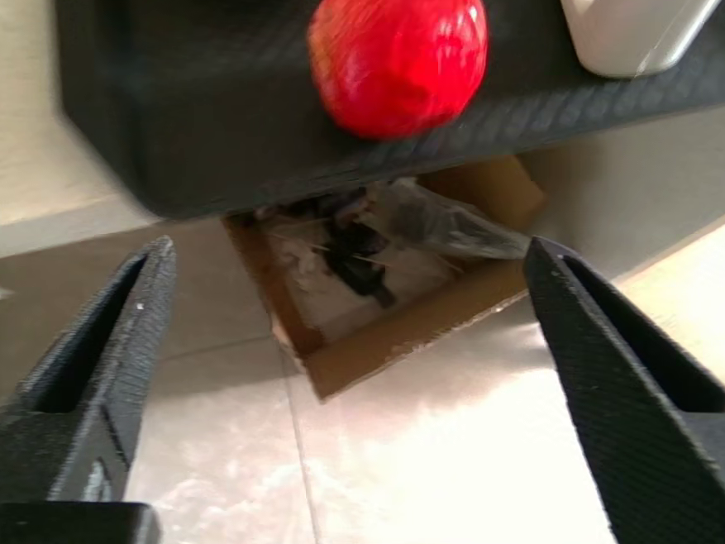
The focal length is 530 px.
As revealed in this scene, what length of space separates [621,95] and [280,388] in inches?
38.83

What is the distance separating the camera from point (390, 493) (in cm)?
112.3

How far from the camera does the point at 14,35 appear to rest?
33.0 centimetres

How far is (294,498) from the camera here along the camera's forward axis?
1101mm

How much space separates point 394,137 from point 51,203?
203 millimetres

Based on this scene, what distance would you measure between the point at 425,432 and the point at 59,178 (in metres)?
1.001

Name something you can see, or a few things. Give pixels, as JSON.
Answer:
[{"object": "tiled floor", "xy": [439, 466]}, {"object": "open cardboard box", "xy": [404, 332]}, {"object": "whitish container", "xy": [637, 15]}, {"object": "round red fruit", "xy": [399, 47]}, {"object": "black tray", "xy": [207, 111]}]

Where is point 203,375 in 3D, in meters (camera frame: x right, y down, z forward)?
(-0.360, 0.233, 1.165)

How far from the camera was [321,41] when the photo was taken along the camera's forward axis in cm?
23.5

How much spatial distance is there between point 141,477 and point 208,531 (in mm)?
181

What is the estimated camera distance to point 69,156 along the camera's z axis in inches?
12.08

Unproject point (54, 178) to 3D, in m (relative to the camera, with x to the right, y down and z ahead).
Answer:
(-0.186, -0.056, 0.301)

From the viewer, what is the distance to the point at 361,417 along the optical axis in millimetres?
1159

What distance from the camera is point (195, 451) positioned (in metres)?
1.120

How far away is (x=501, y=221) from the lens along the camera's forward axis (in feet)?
3.439
